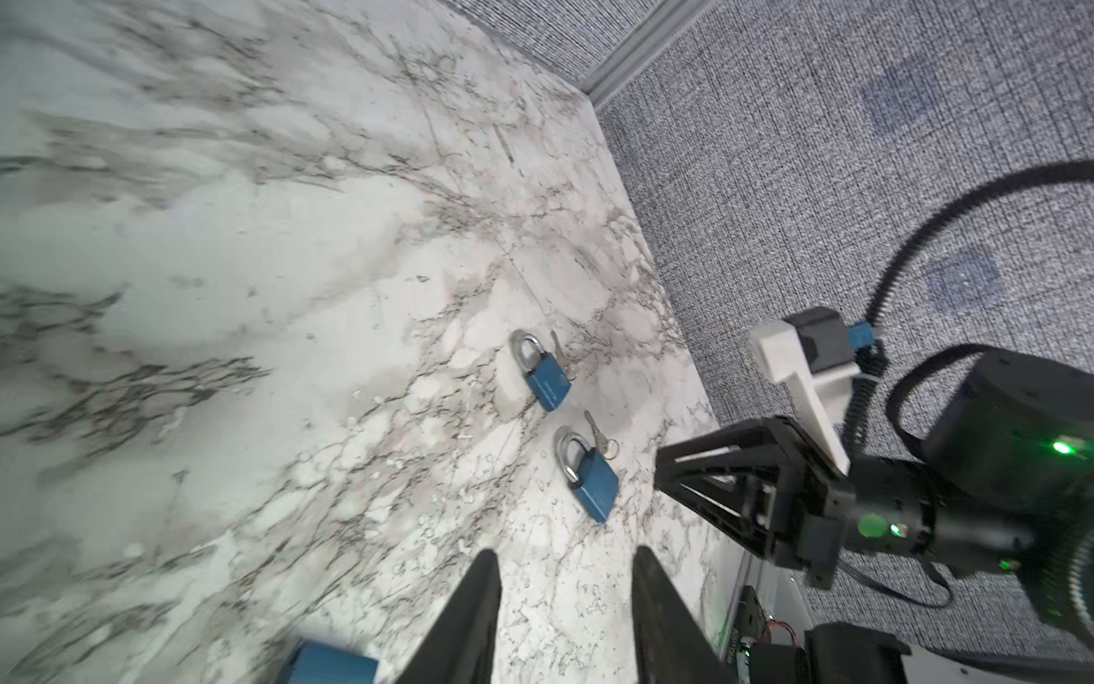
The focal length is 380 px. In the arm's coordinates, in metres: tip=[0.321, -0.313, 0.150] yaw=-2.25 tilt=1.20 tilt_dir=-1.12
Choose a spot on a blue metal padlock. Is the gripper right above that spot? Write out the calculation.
Blue metal padlock: pixel (545, 376)
Spot straight below the gripper: (328, 583)
Gap right in the picture ≈ 0.123 m
Gap up in the picture ≈ 0.140 m
Picture right, in the arm's axes = (cos(yaw), sin(yaw)) = (cos(-2.25), sin(-2.25)) = (-0.628, -0.778)
Picture up, in the arm's axes = (-sin(yaw), cos(yaw)) = (0.778, -0.628)
Move = gap right × picture right + gap up × picture up = 0.123 × (-0.628, -0.778) + 0.140 × (0.778, -0.628) = (0.032, -0.184) m
Goal = tip + move = (0.321, -0.313) + (0.032, -0.184) = (0.353, -0.497) m
Length of the move = √(0.032² + (-0.184)²) = 0.187 m
Lined up (within 0.02 m)? 0.187 ≥ 0.02, so no
